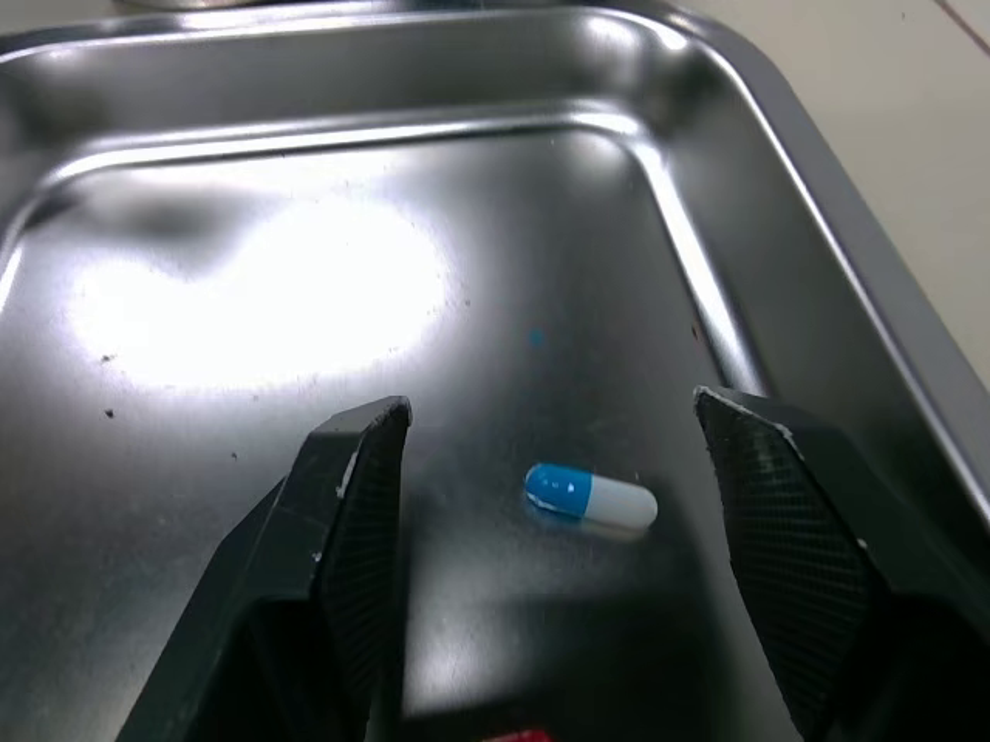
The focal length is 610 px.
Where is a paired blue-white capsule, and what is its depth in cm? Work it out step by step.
Location: (565, 490)
Edges: (525, 480), (657, 513)
Span in pixels = √((657 − 525)² + (513 − 480)²) = 136 px
Physical span ≈ 2.4 cm
Depth = focal length × physical span ÷ span in pixels = 610 × 2.4 ÷ 136 = 10.8 cm
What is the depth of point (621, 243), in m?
0.14
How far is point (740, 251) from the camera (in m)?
0.12
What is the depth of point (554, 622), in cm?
9.6
